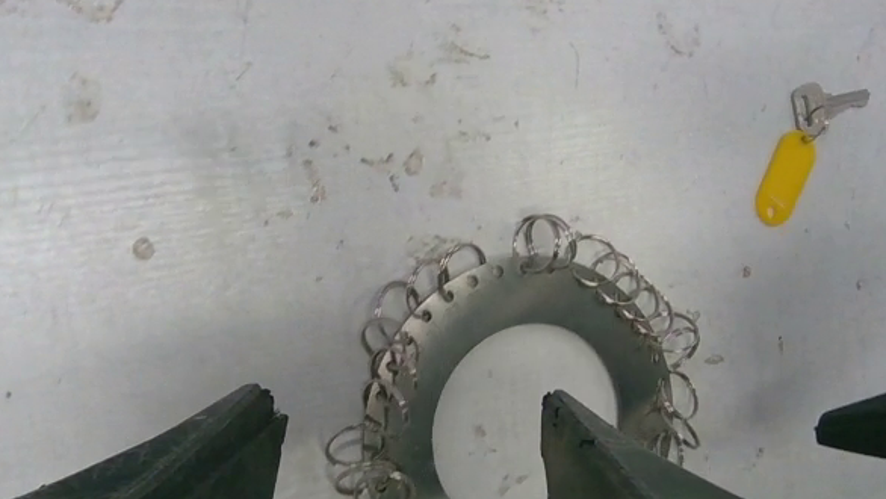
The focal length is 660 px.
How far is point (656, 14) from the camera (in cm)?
28.2
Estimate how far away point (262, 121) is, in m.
0.225
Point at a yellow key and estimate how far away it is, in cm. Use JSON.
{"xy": [791, 165], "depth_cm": 31.1}
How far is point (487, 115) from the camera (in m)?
0.255
